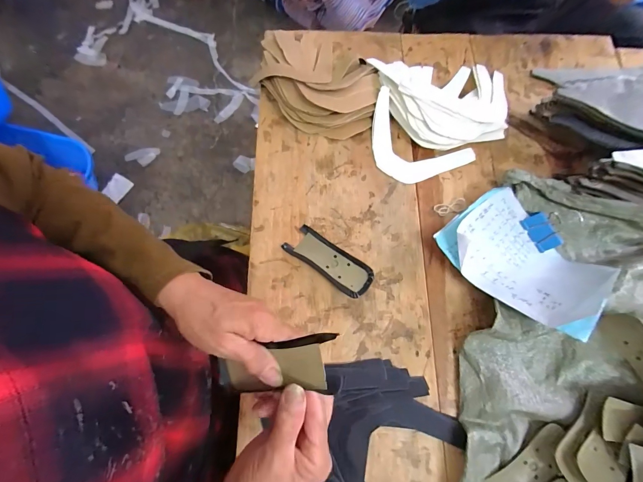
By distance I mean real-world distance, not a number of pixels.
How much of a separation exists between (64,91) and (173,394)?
166.0 cm

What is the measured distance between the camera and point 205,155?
1.242 metres

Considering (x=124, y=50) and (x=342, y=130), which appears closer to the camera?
(x=342, y=130)

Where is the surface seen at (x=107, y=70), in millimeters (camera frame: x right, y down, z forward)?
(-944, -753, 1326)

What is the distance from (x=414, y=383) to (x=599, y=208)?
1.114ft

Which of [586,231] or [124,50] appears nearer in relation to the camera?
[586,231]

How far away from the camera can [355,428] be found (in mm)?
346

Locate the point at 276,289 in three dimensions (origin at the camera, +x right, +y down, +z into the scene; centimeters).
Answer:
(-5.8, 6.3, 38.9)

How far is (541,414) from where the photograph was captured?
1.115ft

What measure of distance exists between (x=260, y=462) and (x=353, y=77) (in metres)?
0.478

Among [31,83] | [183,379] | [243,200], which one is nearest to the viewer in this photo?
[183,379]

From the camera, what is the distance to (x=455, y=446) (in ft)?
1.124

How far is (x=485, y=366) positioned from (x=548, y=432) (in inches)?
3.70

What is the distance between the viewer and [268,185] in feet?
1.406

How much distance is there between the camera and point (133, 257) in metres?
0.257

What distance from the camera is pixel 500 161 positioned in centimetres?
45.6

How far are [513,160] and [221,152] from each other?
108.6 centimetres

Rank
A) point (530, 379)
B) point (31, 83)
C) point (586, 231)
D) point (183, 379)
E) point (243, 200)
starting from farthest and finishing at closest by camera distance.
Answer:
point (31, 83), point (243, 200), point (586, 231), point (530, 379), point (183, 379)

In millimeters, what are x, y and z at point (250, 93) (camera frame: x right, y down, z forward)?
(-316, -661, 1346)

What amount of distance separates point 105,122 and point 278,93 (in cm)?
124.7

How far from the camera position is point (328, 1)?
50.67 inches

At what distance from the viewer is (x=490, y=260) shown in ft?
1.295

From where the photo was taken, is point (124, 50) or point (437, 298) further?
point (124, 50)
